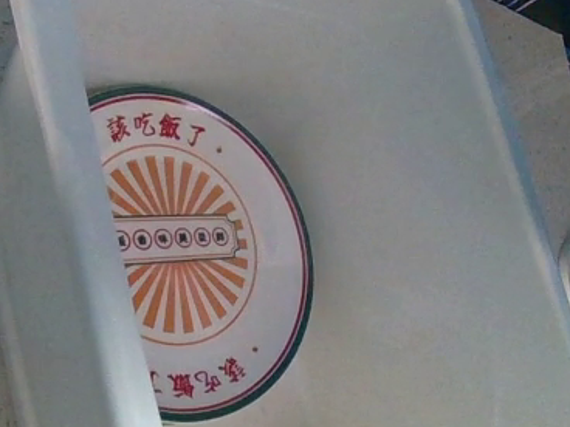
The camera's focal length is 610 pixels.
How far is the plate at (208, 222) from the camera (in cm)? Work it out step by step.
True size: about 17.6 cm
Edge pixels: (176, 91), (252, 401)
Size in pixels = sqrt((252 - 176)^2 + (401 - 91)^2) = 319 px
Depth = focal length * true size / size in pixels = 610 * 17.6 / 319 = 33.7 cm
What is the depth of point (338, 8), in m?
0.299
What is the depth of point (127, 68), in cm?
31.1
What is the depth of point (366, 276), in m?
0.357
